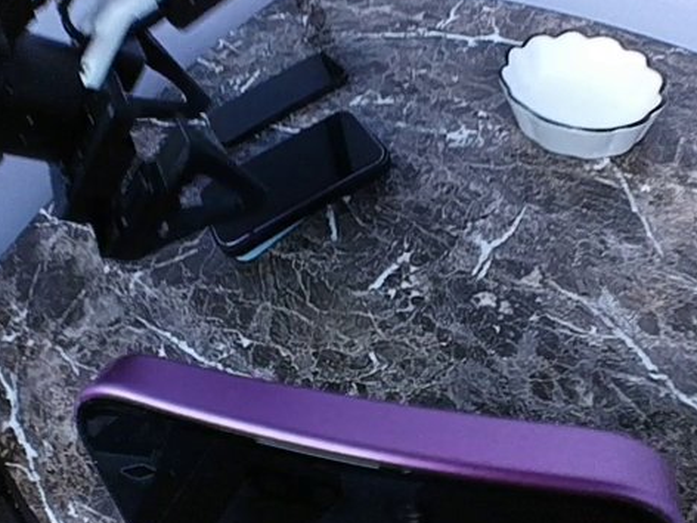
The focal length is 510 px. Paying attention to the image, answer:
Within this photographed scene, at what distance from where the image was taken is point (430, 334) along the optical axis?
1.049ft

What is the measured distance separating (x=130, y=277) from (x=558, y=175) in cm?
36.8

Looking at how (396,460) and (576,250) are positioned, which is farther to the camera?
(576,250)

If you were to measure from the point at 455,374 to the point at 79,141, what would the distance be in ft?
0.800

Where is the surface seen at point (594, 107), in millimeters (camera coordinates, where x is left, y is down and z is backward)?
(-209, -134, -386)

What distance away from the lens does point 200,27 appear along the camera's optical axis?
0.650 meters

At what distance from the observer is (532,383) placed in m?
0.284

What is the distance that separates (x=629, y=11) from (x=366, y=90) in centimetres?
31.5

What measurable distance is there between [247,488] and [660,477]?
46 millimetres

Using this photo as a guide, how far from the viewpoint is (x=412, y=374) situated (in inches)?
12.12

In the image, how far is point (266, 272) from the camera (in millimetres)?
382

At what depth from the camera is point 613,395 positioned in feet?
0.871

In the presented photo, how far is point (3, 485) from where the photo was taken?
32.7 centimetres

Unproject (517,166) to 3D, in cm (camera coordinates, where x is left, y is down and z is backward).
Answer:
(-13.3, -7.6, -38.2)

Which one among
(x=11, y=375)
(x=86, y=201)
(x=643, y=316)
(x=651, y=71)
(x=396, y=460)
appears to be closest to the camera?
(x=396, y=460)

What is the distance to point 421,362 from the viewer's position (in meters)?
0.311

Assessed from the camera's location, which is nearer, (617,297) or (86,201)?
(86,201)

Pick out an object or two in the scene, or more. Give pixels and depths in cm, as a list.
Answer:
- phone [384, 445]: 4.7 cm
- small black slab [273, 92]: 50.9 cm
- white bowl [585, 90]: 39.7 cm
